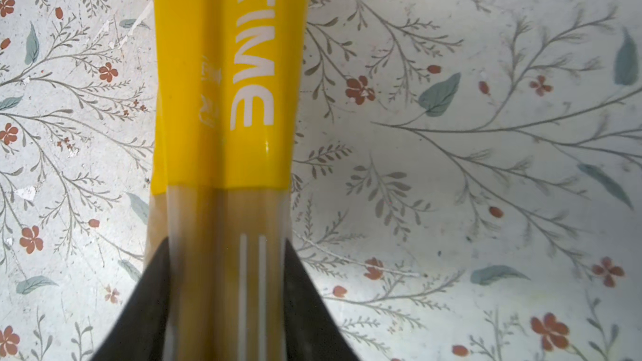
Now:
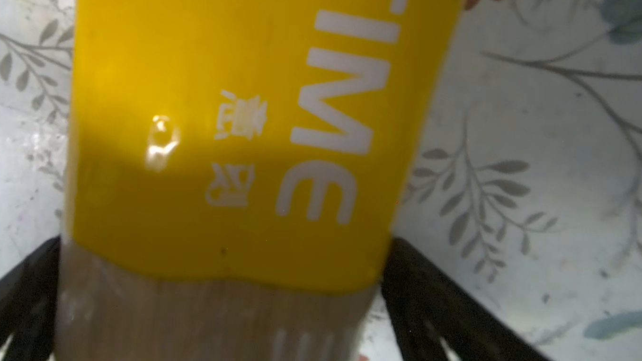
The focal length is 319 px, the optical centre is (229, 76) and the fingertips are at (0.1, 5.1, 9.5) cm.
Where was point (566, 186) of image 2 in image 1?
[429, 185]
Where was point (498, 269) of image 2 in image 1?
[407, 233]
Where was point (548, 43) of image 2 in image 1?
[399, 117]
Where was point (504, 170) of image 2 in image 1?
[395, 177]
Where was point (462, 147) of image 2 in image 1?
[371, 165]
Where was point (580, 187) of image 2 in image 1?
[437, 185]
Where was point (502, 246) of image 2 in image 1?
[405, 219]
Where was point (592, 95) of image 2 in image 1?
[427, 140]
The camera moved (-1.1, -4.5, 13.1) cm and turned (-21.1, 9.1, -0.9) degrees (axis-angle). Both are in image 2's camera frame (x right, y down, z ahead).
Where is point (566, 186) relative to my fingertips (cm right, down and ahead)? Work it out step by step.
Match in image 1: (429, 185)
Lens distortion: small
Corrected for the turn = (429, 185) rotated by (21.1, -9.1, 0.9) degrees = (355, 62)
Parallax in x = 355 − 566 = -211 px
Pixels from centre = 355 − 229 = 126 px
Depth = (focal length × move right − pixels from centre × move ahead) ÷ parallax = (319 × (-1.1) − 126 × 13.1) ÷ (-211) = (-350.9 − 1650.6) ÷ (-211) = -2001.5 ÷ (-211) = 9.5 cm
Right of the camera ≈ 10.1 cm
Down from the camera ≈ 3.1 cm
From the fingertips = (right, down, depth) − fingertips = (10.1, 3.1, 9.5) − (0.1, 5.1, 9.5) = (10.0, -2.0, 0.0) cm
Between the fingers? no
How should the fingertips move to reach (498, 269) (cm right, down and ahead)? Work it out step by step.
Match in image 1: (407, 233)
Lens distortion: small
Corrected for the turn = (407, 233) rotated by (21.1, -9.1, 0.9) degrees = (331, 101)
Parallax in y = 101 − 269 = -168 px
Pixels from centre = 101 − 76 = 25 px
Depth = (focal length × move down − pixels from centre × move ahead) ÷ parallax = (319 × (-4.5) − 25 × 13.1) ÷ (-168) = (-1435.5 − 327.5) ÷ (-168) = -1763 ÷ (-168) = 10.5 cm
Right of the camera ≈ 8.9 cm
Down from the camera ≈ 5.9 cm
From the fingertips = (right, down, depth) − fingertips = (8.9, 5.9, 10.5) − (0.1, 5.1, 9.5) = (8.8, 0.8, 1.0) cm
Between the fingers? no
